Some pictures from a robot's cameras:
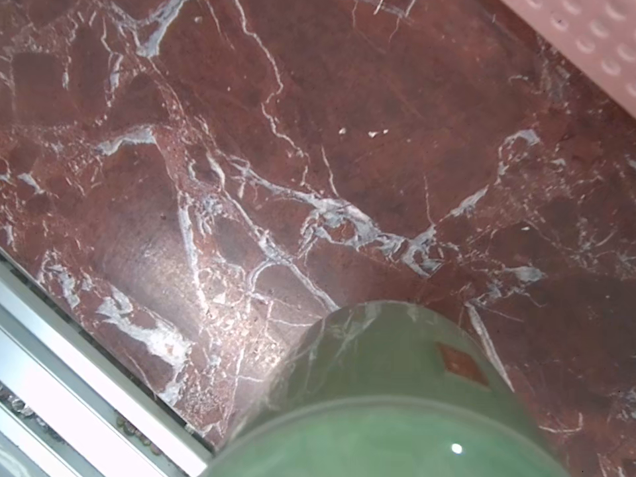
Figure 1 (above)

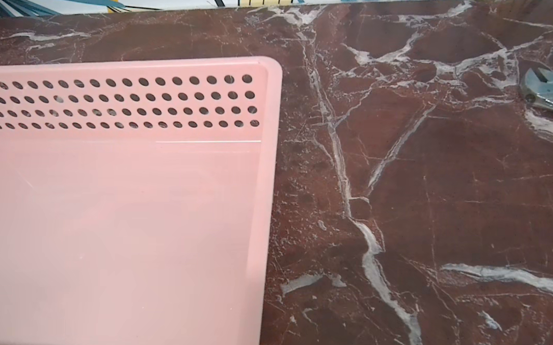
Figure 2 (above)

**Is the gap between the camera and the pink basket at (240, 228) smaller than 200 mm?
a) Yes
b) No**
b

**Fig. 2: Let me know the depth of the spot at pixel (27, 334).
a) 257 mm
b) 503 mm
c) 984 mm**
a

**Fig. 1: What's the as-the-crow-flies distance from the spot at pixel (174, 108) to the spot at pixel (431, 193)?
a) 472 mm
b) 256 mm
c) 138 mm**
c

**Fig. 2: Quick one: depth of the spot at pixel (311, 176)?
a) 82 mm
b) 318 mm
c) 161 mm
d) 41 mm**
b

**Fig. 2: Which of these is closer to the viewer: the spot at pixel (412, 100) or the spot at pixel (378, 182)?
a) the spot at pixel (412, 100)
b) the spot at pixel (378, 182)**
b

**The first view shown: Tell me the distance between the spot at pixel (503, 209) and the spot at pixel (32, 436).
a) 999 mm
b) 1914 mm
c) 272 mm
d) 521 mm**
c

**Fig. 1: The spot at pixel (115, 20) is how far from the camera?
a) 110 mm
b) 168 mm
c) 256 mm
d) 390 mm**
c

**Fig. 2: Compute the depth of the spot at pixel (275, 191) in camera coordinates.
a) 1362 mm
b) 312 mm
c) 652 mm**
b

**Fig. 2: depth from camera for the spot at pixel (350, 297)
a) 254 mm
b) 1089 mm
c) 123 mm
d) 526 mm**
a

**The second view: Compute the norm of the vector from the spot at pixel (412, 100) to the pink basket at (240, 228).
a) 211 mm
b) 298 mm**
a

